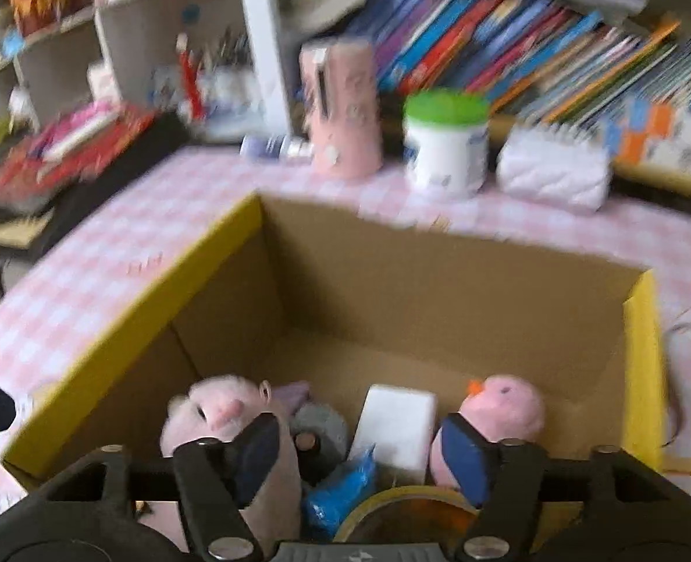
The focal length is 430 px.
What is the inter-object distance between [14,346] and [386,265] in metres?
0.407

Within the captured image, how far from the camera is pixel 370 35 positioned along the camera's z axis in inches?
21.61

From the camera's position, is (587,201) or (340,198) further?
(340,198)

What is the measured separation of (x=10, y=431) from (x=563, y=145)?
2.066 ft

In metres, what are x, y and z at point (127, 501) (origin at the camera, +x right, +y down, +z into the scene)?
(-0.039, 0.038, 0.063)

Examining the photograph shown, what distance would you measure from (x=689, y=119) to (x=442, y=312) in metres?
0.443

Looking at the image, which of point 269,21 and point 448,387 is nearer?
point 448,387

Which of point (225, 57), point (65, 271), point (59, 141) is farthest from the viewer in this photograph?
point (225, 57)

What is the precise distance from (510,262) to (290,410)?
147mm

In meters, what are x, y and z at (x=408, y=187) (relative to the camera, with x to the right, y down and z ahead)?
(0.072, -0.110, 0.499)

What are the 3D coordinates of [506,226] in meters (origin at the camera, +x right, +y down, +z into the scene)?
(0.165, -0.058, 0.426)

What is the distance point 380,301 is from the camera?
284mm

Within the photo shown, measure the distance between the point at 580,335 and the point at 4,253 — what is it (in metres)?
0.794

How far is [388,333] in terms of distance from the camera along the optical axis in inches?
11.81

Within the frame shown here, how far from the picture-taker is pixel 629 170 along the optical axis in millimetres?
449

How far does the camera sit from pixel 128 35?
2.371 feet

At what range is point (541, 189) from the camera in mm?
438

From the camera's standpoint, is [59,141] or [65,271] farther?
[59,141]

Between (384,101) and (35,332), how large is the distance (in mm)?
532

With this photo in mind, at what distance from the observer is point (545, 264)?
0.703 ft

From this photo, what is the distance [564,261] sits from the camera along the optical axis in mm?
208

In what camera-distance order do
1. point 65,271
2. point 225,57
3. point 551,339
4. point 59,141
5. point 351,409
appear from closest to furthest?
point 551,339 → point 351,409 → point 65,271 → point 59,141 → point 225,57

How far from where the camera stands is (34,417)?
15.3cm
